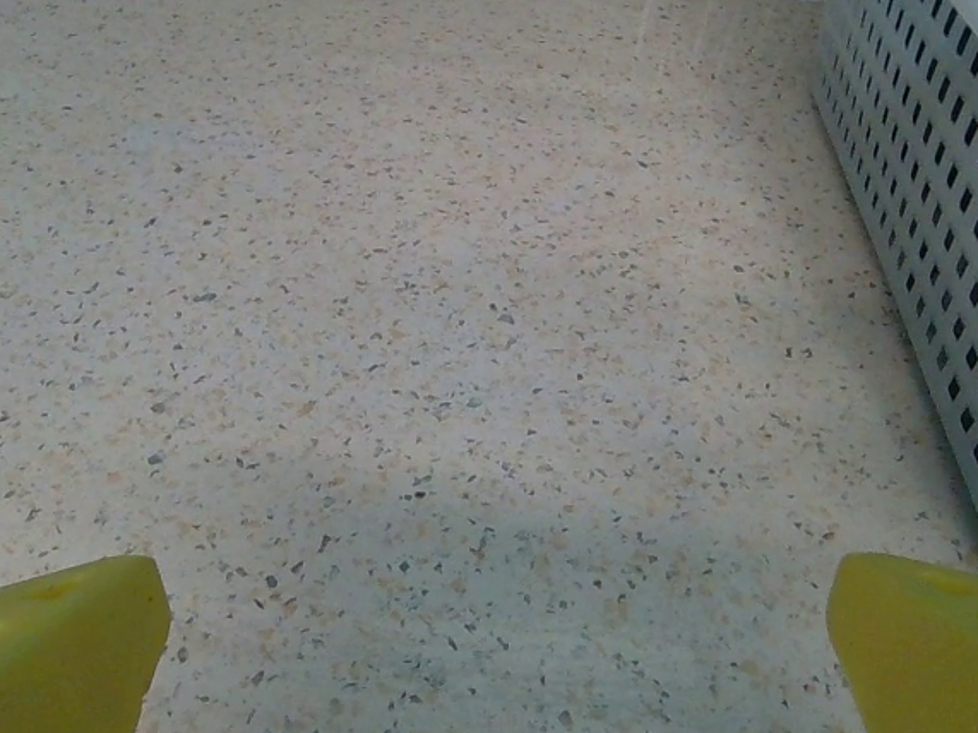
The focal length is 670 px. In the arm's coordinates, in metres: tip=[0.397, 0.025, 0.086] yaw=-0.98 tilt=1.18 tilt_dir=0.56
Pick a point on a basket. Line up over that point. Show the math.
Basket: at (937, 214)
Where the gripper would land: (472, 714)
Gap right in the image: about 0.133 m
Gap up in the image: about 0.121 m
Image right, in the arm's axes = (cos(yaw), sin(yaw)) = (cos(-0.98), sin(-0.98)) = (0.557, -0.830)
Image up, in the arm's axes = (-sin(yaw), cos(yaw)) = (0.830, 0.557)
Move = gap right * image right + gap up * image up = 0.133 * (0.557, -0.830) + 0.121 * (0.830, 0.557) = (0.175, -0.043) m
Goal = tip + move = (0.397, 0.025) + (0.175, -0.043) = (0.572, -0.018) m
Distance to move = sqrt(0.175^2 + (-0.043)^2) = 0.180 m
Lined up to begin with (within 0.02 m)? 0.180 >= 0.02, so no
